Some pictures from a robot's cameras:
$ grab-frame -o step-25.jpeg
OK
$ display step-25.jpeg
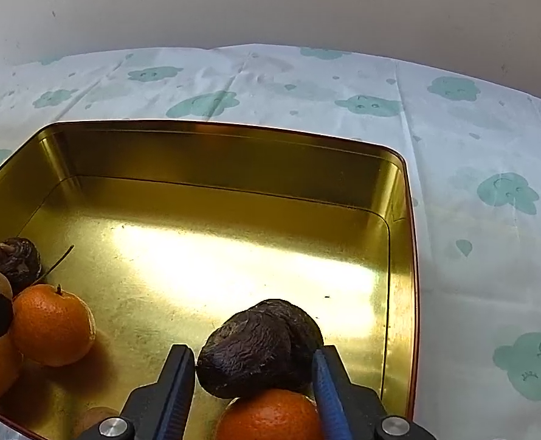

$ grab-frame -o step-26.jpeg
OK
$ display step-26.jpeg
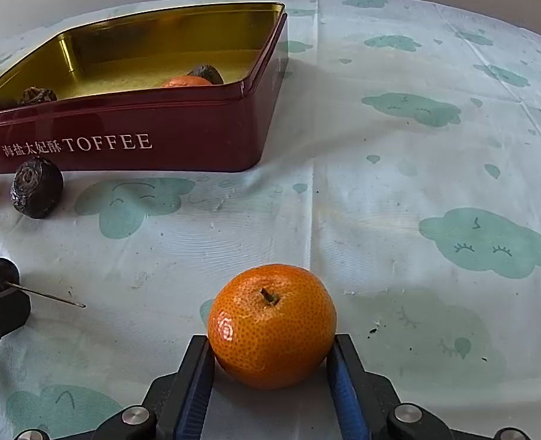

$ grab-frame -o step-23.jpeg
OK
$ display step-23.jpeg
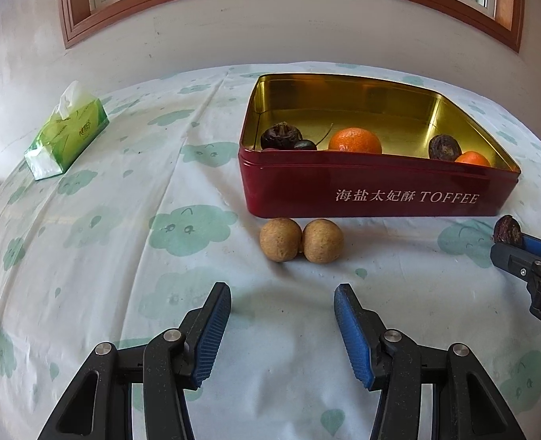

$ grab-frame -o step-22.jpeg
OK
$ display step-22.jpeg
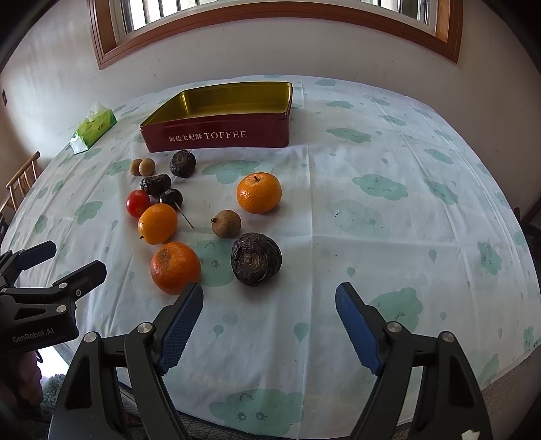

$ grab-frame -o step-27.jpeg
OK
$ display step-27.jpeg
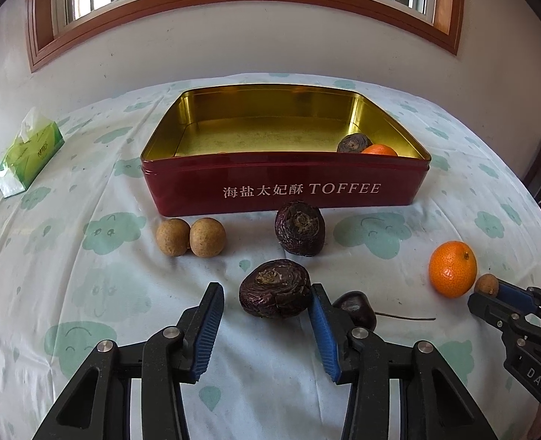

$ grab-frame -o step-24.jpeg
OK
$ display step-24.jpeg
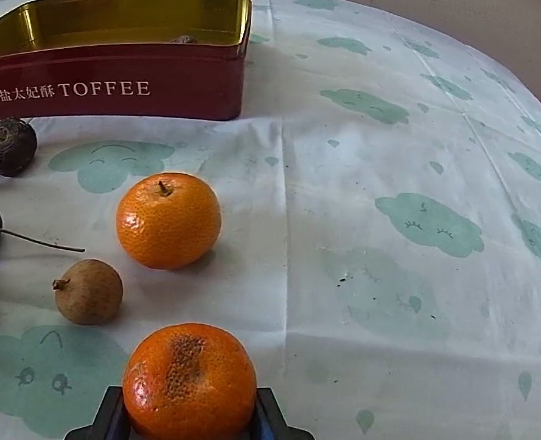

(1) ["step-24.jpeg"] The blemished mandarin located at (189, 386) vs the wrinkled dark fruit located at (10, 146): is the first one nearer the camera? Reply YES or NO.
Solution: YES
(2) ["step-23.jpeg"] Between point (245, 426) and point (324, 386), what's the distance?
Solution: It comes to 1.7 in.
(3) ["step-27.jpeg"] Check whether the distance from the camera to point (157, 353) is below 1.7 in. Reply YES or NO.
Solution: NO
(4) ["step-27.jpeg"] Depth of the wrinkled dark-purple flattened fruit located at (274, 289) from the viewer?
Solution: Roughly 4.2 in.
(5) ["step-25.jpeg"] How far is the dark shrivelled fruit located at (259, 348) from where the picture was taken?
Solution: Its depth is about 4.5 in.
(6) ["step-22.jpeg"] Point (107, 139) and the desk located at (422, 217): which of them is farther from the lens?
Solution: My answer is point (107, 139).
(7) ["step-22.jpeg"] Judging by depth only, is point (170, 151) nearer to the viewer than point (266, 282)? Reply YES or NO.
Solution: NO
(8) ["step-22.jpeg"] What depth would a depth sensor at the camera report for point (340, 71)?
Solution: 21.5 in or so.
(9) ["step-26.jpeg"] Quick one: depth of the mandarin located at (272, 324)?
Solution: About 4.0 in from the camera.
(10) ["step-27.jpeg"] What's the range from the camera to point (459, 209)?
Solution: Point (459, 209) sits about 7.6 in away.
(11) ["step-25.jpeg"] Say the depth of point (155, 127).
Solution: About 8.5 in.
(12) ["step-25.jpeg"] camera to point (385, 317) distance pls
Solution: I'd estimate 6.9 in.
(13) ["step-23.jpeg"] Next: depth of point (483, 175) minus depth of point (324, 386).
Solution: About 1.2 in.
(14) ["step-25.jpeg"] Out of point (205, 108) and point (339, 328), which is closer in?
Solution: Point (339, 328) is the nearer one.
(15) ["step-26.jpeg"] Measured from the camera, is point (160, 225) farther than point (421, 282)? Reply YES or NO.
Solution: YES
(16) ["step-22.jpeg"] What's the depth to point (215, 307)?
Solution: 5.9 in.
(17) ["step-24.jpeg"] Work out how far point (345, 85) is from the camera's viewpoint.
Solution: I'd estimate 11.9 in.
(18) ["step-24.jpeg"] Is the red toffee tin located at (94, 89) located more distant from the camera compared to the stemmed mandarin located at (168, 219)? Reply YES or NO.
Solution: YES
